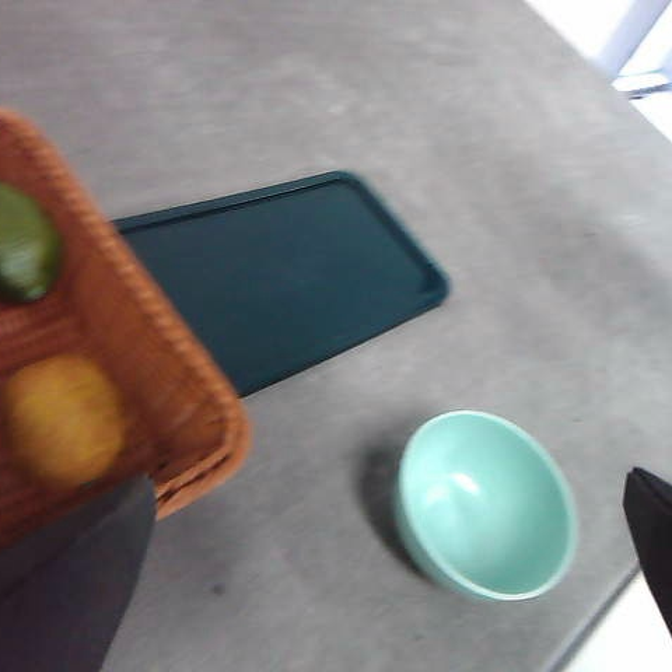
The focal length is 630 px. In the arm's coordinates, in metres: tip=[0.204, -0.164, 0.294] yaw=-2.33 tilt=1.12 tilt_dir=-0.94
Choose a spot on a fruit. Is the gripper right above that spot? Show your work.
Fruit: at (66, 416)
Where the gripper would land: below the image
Gap right in the image ≈ -0.103 m
Gap up in the image ≈ 0.126 m
Image right, in the arm's axes = (cos(yaw), sin(yaw)) = (cos(-2.33), sin(-2.33)) = (-0.688, -0.725)
Image up, in the arm's axes = (-sin(yaw), cos(yaw)) = (0.725, -0.688)
Move = gap right × image right + gap up × image up = -0.103 × (-0.688, -0.725) + 0.126 × (0.725, -0.688) = (0.162, -0.012) m
Goal = tip + move = (0.204, -0.164) + (0.162, -0.012) = (0.366, -0.176) m
Distance to move = √(0.162² + (-0.012)²) = 0.162 m
Lined up (within 0.02 m)? 0.162 ≥ 0.02, so no
